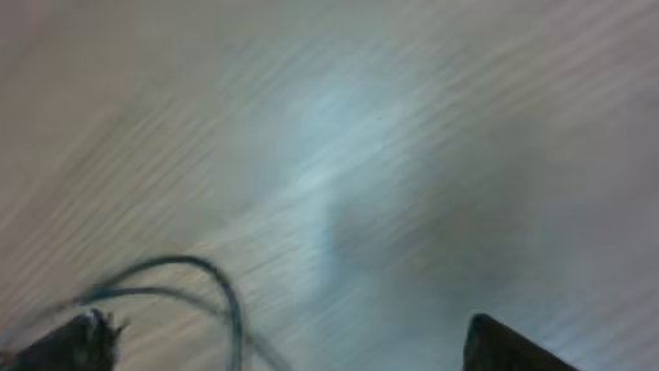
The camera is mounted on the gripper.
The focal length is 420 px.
In the real scene, pixel 230,324 and pixel 403,18 are separated by 240 millimeters, point to point.
The 3D distance between pixel 499,134 and pixel 460,162 comes to 29 millimeters.
From where the picture was taken, pixel 403,18 is about 274 millimeters away.
Pixel 230,324 appears at a camera distance of 292 millimeters.
The camera's distance to pixel 460,162 comes out to 270 millimeters.
In camera coordinates, pixel 46,259 has a depth of 313 millimeters.
